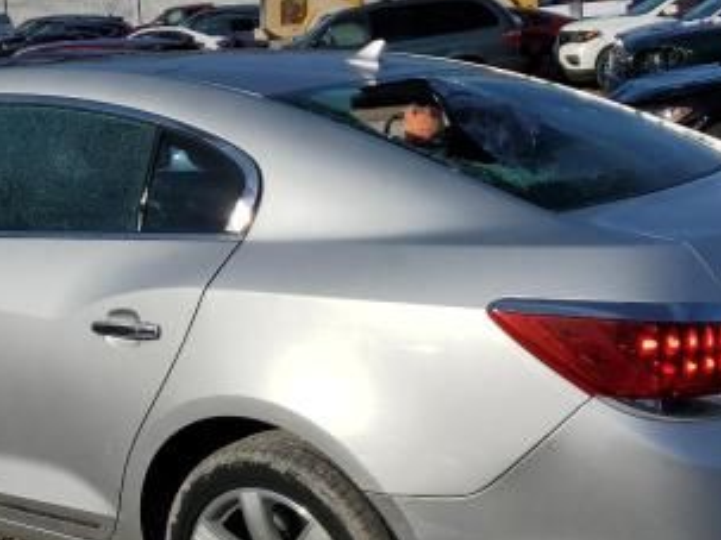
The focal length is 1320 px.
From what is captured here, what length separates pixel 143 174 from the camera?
3338 mm

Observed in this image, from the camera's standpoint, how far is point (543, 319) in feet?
8.61

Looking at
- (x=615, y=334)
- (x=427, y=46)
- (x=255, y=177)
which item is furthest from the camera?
(x=427, y=46)

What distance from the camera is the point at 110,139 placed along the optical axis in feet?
11.3

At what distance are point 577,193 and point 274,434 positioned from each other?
0.89 meters

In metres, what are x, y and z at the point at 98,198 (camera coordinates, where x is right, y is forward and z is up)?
(-0.68, 3.40, 0.19)

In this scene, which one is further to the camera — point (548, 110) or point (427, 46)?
point (427, 46)

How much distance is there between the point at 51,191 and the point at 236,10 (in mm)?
30533

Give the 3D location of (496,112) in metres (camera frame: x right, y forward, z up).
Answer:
(0.35, 3.58, 0.41)

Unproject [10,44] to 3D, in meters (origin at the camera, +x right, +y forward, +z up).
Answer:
(-9.73, 36.66, 6.29)

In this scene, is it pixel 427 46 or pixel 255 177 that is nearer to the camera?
pixel 255 177

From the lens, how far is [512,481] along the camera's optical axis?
8.67 ft

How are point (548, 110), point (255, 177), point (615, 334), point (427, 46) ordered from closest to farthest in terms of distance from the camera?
point (615, 334) → point (255, 177) → point (548, 110) → point (427, 46)

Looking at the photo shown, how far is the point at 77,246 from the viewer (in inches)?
131

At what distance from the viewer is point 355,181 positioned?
302 cm

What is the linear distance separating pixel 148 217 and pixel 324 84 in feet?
2.01

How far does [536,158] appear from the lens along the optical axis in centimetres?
331

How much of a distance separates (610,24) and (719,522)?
20112 mm

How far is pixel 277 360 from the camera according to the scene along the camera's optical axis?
2.87 m

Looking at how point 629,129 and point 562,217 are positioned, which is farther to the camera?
point 629,129

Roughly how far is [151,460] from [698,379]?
1.30 meters

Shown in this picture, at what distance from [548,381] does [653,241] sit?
15.1 inches

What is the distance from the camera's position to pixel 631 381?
2.57 m
